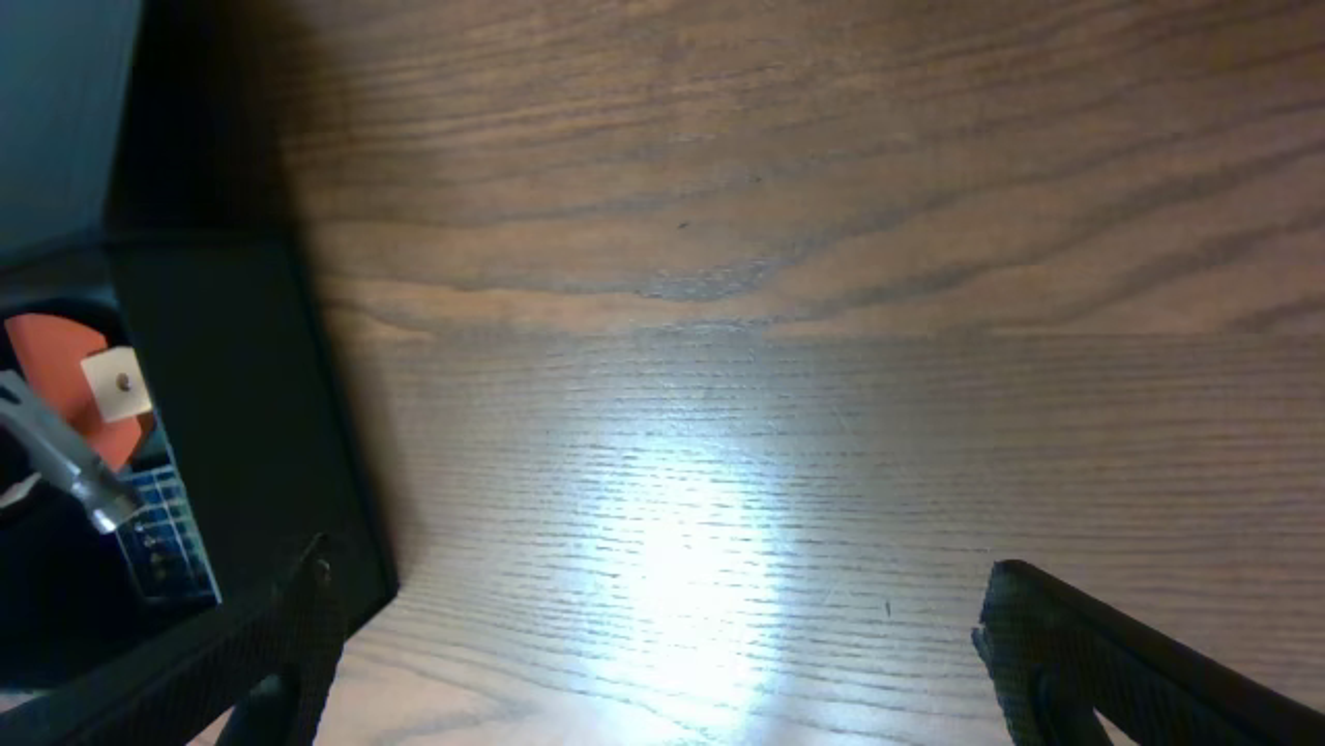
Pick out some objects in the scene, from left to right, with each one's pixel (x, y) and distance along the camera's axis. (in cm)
- orange plastic object: [50, 351], 34.2 cm
- white small block: [114, 376], 32.8 cm
- black box: [139, 179], 29.7 cm

